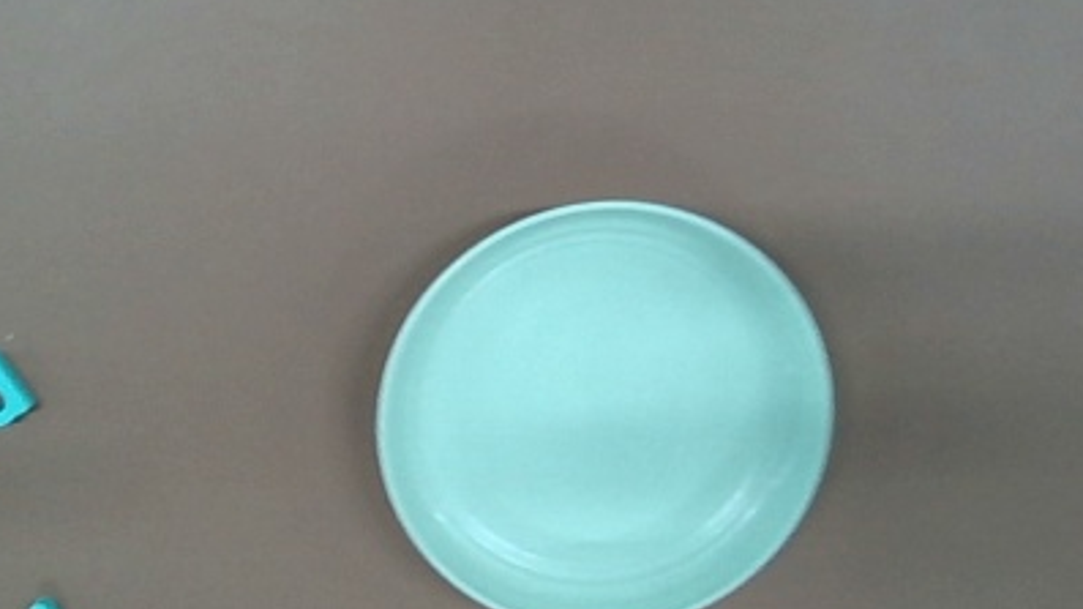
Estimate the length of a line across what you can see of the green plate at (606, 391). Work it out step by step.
Actual size ≈ 20.0 cm
Edges: (377, 417), (833, 417)
Size in the image = 833 - 377 = 456 px
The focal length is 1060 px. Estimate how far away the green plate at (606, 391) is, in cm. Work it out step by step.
Depth = focal length × actual size / size in the image = 1060 × 20.0 / 456 = 46.5 cm
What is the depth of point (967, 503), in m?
0.50
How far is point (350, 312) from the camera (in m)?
0.47
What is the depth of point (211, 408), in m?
0.48
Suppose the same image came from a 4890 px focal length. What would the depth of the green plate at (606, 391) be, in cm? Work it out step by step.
Depth = focal length × actual size / size in the image = 4890 × 20.0 / 456 = 214.5 cm
